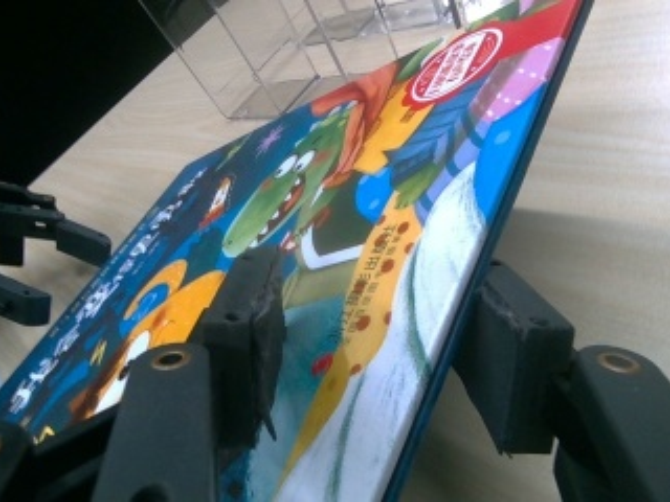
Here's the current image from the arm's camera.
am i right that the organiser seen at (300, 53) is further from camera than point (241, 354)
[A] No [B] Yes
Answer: B
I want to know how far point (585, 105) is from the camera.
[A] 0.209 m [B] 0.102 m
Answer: A
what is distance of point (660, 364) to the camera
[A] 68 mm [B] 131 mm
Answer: B
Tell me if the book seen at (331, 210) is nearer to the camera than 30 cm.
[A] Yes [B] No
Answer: A
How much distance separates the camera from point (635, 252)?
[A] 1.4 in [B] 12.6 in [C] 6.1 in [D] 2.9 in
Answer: C
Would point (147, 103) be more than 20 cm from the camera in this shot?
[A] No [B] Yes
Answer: B
